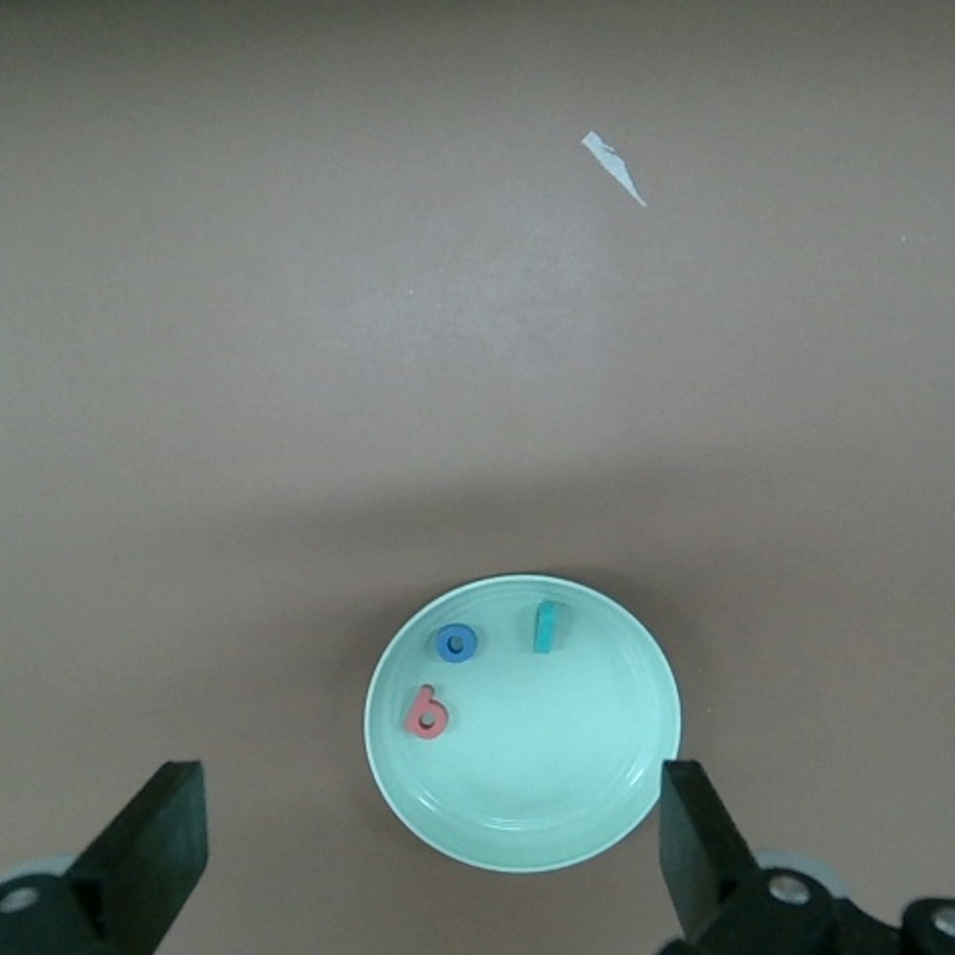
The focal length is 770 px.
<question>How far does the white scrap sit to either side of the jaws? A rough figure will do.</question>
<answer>79 mm right</answer>
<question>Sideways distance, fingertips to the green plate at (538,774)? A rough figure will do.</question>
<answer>46 mm right</answer>
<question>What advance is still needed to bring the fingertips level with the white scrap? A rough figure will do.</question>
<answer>~314 mm</answer>
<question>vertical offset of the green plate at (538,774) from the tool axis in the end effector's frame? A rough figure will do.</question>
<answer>157 mm down</answer>
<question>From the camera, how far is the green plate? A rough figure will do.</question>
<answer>~506 mm</answer>
